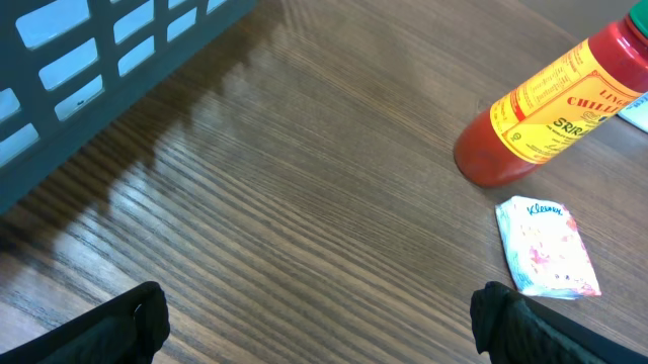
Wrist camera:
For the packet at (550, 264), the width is 58 mm.
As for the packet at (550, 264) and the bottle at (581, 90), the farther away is the packet.
